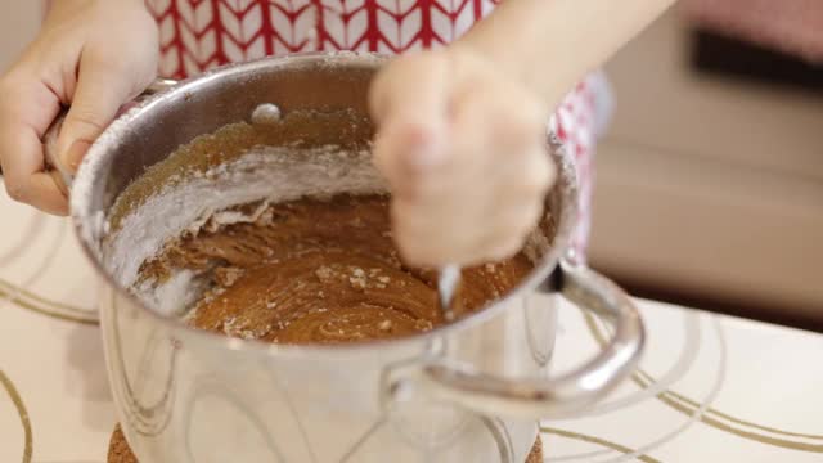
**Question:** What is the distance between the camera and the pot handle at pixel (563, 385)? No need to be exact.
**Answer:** approx. 693 millimeters

